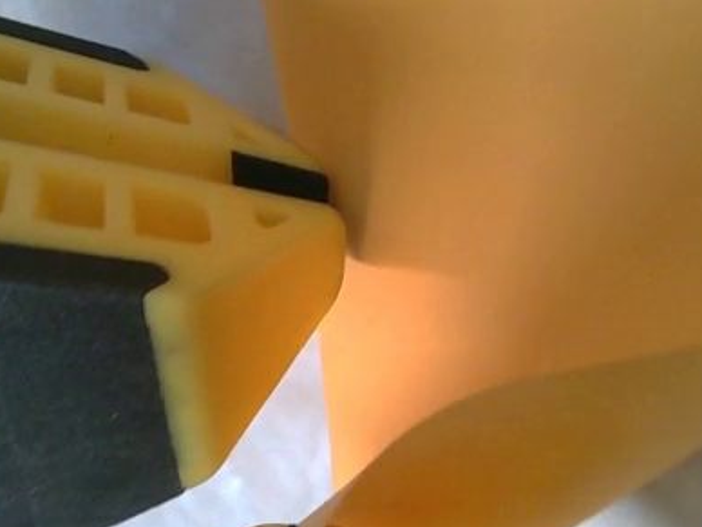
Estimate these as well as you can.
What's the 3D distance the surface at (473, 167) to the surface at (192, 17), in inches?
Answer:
2.5 inches
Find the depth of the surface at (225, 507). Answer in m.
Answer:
0.182 meters
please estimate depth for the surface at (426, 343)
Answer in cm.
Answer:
11.0 centimeters
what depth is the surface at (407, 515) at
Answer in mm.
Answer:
116 millimeters
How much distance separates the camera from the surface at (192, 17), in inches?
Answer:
5.0 inches
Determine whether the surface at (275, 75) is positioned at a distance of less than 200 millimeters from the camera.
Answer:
Yes
